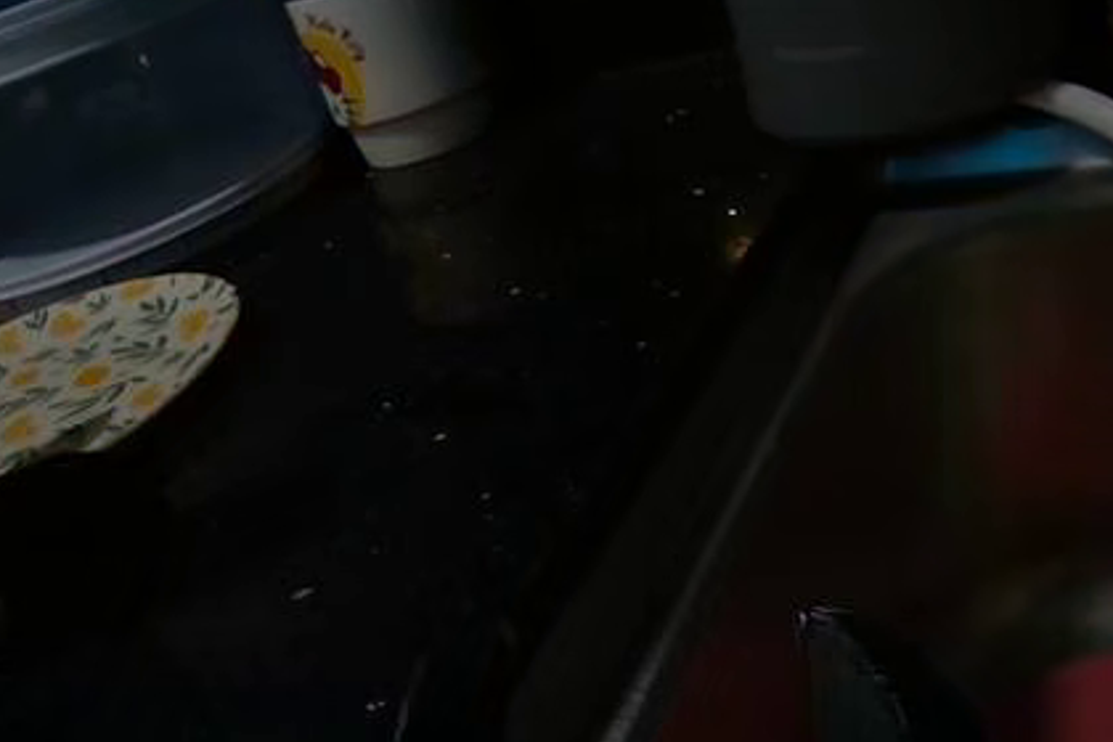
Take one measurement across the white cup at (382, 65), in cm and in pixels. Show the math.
Actual span ≈ 7.7 cm
Opposite edges: (323, 89), (474, 31)
Span in pixels = √((474 - 323)² + (89 - 31)²) = 162 px
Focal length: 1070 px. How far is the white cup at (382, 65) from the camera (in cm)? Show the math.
Depth = focal length · actual span / span in pixels = 1070 · 7.7 / 162 = 50.9 cm
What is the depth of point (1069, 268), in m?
0.362
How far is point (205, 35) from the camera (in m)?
0.500
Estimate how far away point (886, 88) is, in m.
0.354
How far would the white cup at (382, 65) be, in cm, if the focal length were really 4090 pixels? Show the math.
Depth = focal length · actual span / span in pixels = 4090 · 7.7 / 162 = 194.4 cm
